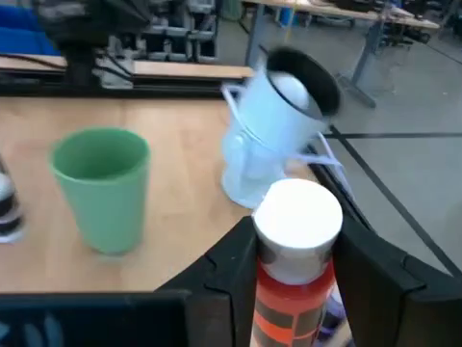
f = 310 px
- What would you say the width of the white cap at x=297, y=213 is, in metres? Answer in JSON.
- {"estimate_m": 0.025}
